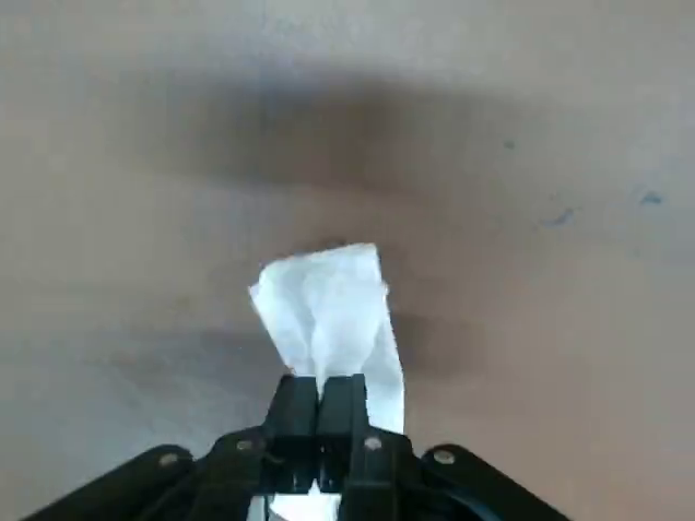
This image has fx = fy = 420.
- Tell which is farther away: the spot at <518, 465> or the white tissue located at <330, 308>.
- The spot at <518, 465>
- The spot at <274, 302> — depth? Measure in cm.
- 16.4 cm
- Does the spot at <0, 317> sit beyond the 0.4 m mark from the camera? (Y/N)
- N
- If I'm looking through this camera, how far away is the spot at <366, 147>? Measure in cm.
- 15.2 cm
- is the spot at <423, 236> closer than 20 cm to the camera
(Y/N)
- Y
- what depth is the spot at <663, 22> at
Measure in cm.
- 13.9 cm
